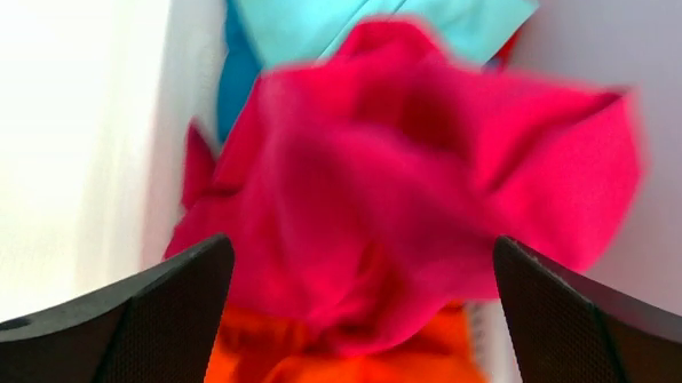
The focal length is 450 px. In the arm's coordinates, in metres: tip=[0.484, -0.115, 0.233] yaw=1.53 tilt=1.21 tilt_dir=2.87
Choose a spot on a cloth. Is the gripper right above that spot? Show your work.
Cloth: at (364, 185)
Where the gripper would land: (244, 271)
Error right in the image ≈ 0.002 m
Error up in the image ≈ 0.021 m
Image right, in the arm's axes = (cos(yaw), sin(yaw)) = (cos(1.53), sin(1.53)) = (0.041, 0.999)
Image up, in the arm's axes = (-sin(yaw), cos(yaw)) = (-0.999, 0.041)
Move = error right · image right + error up · image up = 0.002 · (0.041, 0.999) + 0.021 · (-0.999, 0.041) = (-0.021, 0.003) m
New position = tip + move = (0.484, -0.115) + (-0.021, 0.003) = (0.463, -0.112) m
Length of the move = √((-0.021)² + 0.003²) = 0.021 m
Lined up (within 0.02 m)? 0.021 ≥ 0.02, so no
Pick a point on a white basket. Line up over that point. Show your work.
White basket: at (174, 65)
Where the gripper would land: (244, 271)
Error right in the image ≈ -0.052 m
Error up in the image ≈ 0.125 m
Image right, in the arm's axes = (cos(yaw), sin(yaw)) = (cos(1.53), sin(1.53)) = (0.041, 0.999)
Image up, in the arm's axes = (-sin(yaw), cos(yaw)) = (-0.999, 0.041)
Move = error right · image right + error up · image up = -0.052 · (0.041, 0.999) + 0.125 · (-0.999, 0.041) = (-0.127, -0.047) m
New position = tip + move = (0.484, -0.115) + (-0.127, -0.047) = (0.357, -0.162) m
Length of the move = √((-0.127)² + (-0.047)²) = 0.135 m
Lined up before moving (within 0.02 m)? 0.135 ≥ 0.02, so no
